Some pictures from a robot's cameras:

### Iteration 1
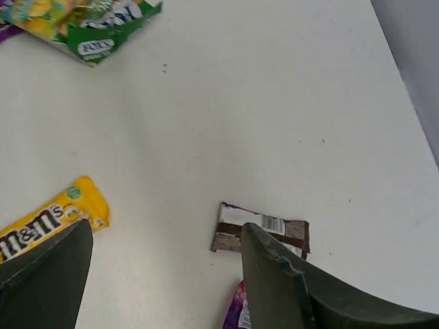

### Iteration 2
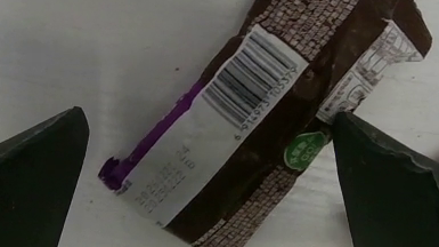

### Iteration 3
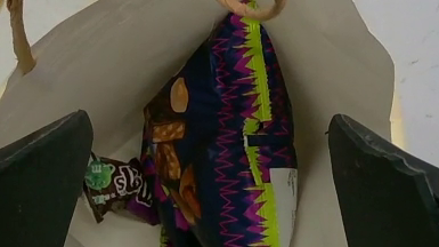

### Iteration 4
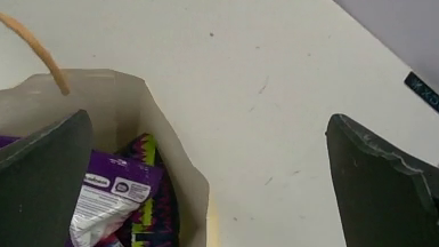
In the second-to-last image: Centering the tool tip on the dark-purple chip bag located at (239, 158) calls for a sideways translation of 0.5 inches right.
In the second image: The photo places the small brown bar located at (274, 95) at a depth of 5.6 inches.
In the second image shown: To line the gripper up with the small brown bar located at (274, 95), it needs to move 0.8 inches right.
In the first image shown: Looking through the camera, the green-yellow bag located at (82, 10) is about 17.9 inches away.
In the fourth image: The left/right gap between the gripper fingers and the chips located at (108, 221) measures 3.5 inches left.
